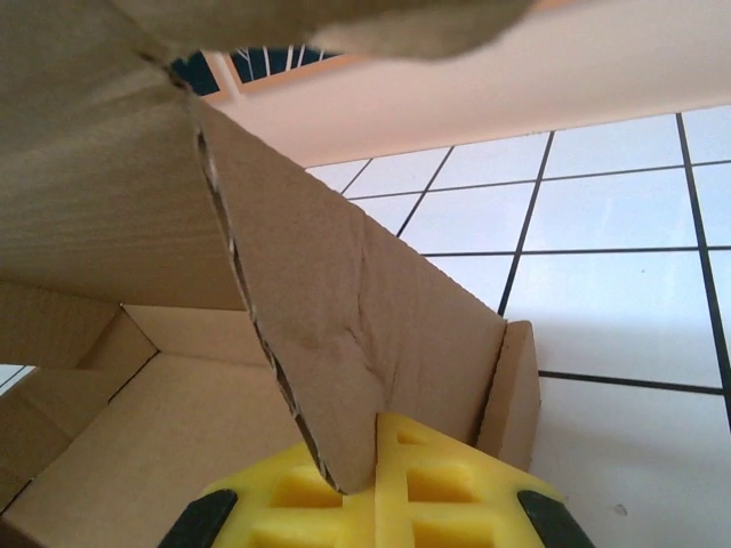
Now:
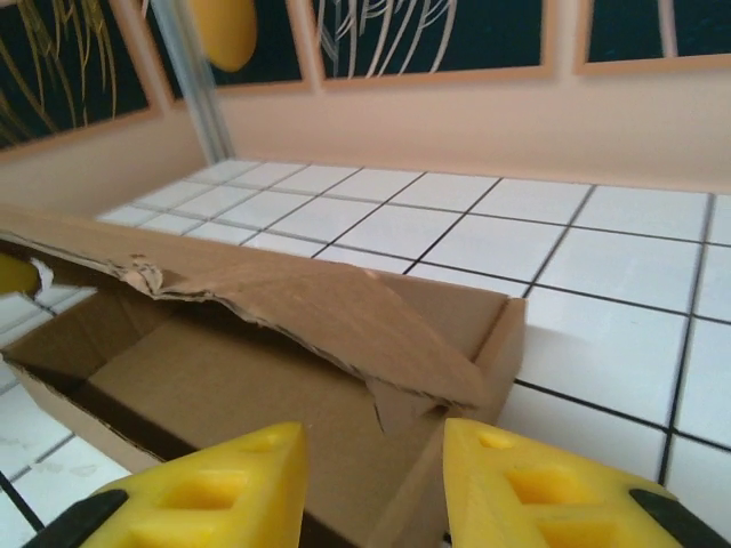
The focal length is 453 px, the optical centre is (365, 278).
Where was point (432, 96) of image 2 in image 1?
[360, 76]
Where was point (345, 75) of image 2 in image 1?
[263, 74]
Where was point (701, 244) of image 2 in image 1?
[686, 168]
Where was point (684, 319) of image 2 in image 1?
[695, 253]
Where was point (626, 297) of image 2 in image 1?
[624, 244]
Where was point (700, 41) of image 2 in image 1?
out of view
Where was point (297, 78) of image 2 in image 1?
[217, 88]
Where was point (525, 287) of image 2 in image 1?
[511, 258]
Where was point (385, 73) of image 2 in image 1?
[304, 63]
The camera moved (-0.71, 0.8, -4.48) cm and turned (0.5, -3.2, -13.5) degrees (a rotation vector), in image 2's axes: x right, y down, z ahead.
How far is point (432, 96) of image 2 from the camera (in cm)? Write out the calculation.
Match in image 1: (360, 76)
Lens distortion: small
Without the rotation = (360, 76) rotated by (-0.5, 3.2, 13.5) degrees = (432, 87)
Shift in y = 87 - 96 = -9 px, too small to triangulate
Estimated depth: about 56.2 cm
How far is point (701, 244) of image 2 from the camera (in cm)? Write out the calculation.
Match in image 1: (686, 168)
Lens distortion: small
Without the rotation = (686, 168) rotated by (-0.5, 3.2, 13.5) degrees = (742, 252)
Shift in x = 742 - 701 = 41 px
Pixels from centre = 742 - 365 = 377 px
Depth = (focal length * move right - pixels from centre * move ahead) / shift = (453 * (-0.71) - 377 * (-4.48)) / 41 = (-321.63 - (-1688.96)) / 41 = 1367.33 / 41 = 33.3 cm
